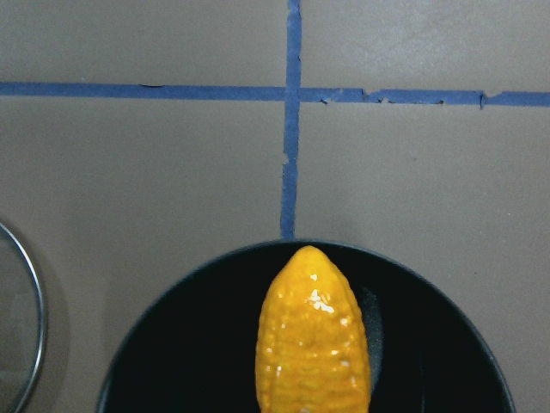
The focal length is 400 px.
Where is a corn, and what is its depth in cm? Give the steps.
Location: (312, 356)
Opposite edges: (259, 329), (364, 329)
Apparent span = 364 − 259 = 105 px
Real span ≈ 4.8 cm
Depth = focal length × real span / apparent span = 400 × 4.8 / 105 = 18.3 cm
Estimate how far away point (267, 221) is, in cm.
26.3
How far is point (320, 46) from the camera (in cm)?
27.4
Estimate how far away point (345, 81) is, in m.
0.271
